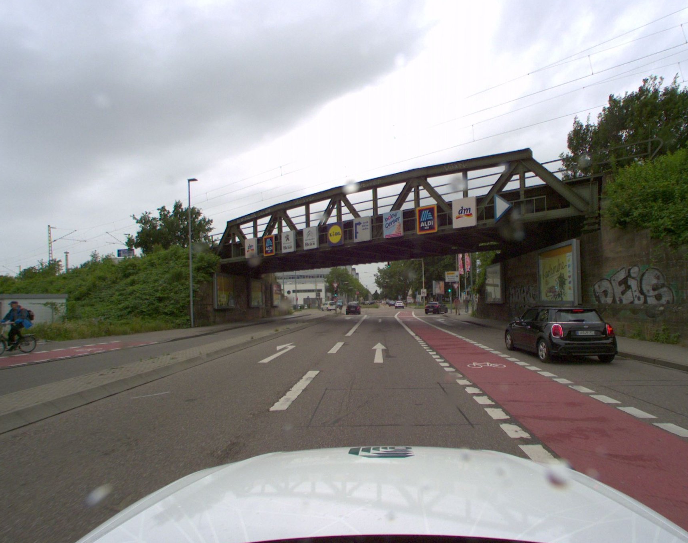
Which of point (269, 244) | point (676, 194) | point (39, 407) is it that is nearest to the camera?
point (39, 407)

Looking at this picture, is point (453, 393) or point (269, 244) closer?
point (453, 393)

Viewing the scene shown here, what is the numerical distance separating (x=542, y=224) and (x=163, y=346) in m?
19.4

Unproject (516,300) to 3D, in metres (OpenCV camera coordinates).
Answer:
(11.01, 1.79, 23.77)

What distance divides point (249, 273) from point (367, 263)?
12298 mm

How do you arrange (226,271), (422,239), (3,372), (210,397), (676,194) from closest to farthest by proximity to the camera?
(210,397)
(3,372)
(676,194)
(422,239)
(226,271)

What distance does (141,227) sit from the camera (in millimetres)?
73034

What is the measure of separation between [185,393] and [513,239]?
79.4ft

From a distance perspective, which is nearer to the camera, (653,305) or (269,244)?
(653,305)

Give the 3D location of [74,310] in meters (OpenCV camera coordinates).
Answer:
(-17.72, 2.62, 27.12)

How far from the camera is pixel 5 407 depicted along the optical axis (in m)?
5.56

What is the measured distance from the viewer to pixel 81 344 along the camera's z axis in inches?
694

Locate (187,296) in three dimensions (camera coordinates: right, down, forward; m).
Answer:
(-10.87, 1.79, 28.08)

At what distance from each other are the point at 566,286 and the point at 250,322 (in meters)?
25.3

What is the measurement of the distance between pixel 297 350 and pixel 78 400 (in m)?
6.82

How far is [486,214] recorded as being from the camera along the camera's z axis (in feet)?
66.5

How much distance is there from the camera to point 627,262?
508 inches

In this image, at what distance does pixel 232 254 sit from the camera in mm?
33036

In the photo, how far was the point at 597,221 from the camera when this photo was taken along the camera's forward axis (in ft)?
52.1

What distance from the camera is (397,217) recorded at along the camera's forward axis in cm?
2230

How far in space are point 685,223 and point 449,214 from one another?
1081 centimetres

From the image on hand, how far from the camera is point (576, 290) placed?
15.7 meters

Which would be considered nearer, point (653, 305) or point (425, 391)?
point (425, 391)
